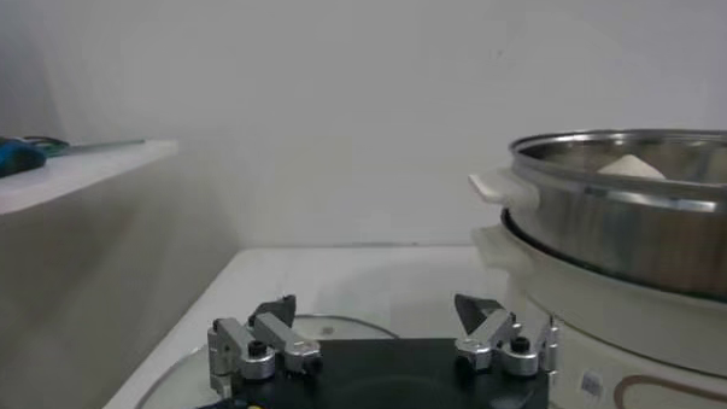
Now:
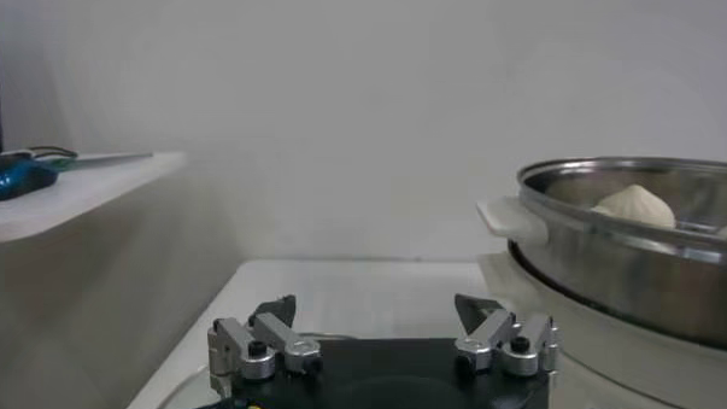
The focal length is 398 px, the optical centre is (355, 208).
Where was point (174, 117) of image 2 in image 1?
[166, 106]
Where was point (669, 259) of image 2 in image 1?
[663, 213]
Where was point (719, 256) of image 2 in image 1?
[713, 205]
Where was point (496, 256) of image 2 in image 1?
[490, 228]
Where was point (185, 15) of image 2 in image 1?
[174, 1]
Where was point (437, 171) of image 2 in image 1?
[431, 155]
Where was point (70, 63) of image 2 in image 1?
[60, 53]
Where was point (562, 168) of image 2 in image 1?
[555, 141]
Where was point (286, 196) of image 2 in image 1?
[280, 183]
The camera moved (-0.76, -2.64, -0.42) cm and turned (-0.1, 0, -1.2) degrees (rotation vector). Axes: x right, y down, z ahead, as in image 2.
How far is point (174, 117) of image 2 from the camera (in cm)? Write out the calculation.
Same point in image 1: (166, 106)
Lens distortion: small
Without the rotation = (166, 106) rotated by (0.1, 0, 1.2) degrees = (168, 101)
Disparity in y = 101 - 117 = -16 px
Pixels from centre = 101 - 208 = -107 px
Depth = (focal length * move down - pixels from centre * move ahead) / disparity = (398 * (-2.64) - (-107) * (-0.42)) / (-16) = (-1050.72 - 44.94) / (-16) = -1095.66 / (-16) = 68.5 cm
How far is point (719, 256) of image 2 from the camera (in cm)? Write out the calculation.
Same point in image 1: (713, 205)
Lens distortion: small
Without the rotation = (713, 205) rotated by (0.1, 0, 1.2) degrees = (713, 212)
Disparity in y = 212 - 256 = -44 px
Pixels from centre = 212 - 208 = 4 px
Depth = (focal length * move down - pixels from centre * move ahead) / disparity = (398 * (-2.64) - 4 * (-0.42)) / (-44) = (-1050.72 - (-1.68)) / (-44) = -1049.04 / (-44) = 23.8 cm
